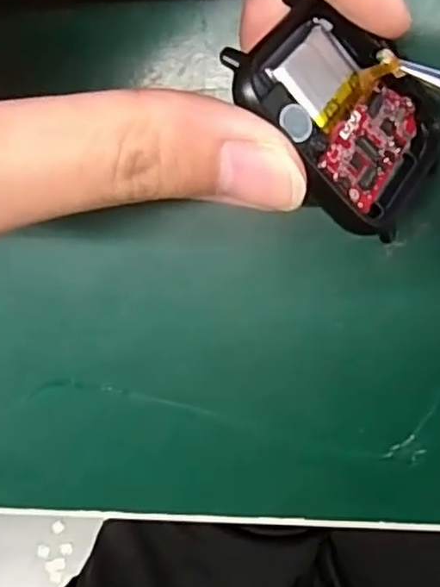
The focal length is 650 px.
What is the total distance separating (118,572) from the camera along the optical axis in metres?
0.379

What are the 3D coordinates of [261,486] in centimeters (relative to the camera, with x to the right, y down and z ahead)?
(1.1, 4.9, 17.1)

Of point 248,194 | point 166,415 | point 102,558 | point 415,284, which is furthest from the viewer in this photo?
point 102,558

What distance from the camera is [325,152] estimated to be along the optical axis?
0.407ft

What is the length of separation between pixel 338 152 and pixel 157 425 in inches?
3.38

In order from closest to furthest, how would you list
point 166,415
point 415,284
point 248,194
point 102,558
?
point 248,194 < point 415,284 < point 166,415 < point 102,558

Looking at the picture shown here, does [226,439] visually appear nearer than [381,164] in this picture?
No

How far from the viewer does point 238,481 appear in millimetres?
172

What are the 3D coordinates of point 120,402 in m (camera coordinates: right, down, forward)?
(-0.025, 0.027, 0.171)

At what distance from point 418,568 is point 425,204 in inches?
9.44

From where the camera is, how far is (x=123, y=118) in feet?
0.362

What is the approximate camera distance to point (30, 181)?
110 millimetres

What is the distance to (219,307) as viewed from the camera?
0.160 meters

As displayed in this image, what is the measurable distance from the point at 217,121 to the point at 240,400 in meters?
0.078

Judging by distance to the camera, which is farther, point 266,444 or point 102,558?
point 102,558

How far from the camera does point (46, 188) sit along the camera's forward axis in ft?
0.366

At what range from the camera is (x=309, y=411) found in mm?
162

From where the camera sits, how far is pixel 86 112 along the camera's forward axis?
0.111 metres

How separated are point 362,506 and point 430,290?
0.058 metres

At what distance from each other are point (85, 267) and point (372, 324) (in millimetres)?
71

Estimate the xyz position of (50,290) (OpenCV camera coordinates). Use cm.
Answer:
(-4.1, -0.1, 16.6)

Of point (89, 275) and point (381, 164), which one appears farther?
point (89, 275)
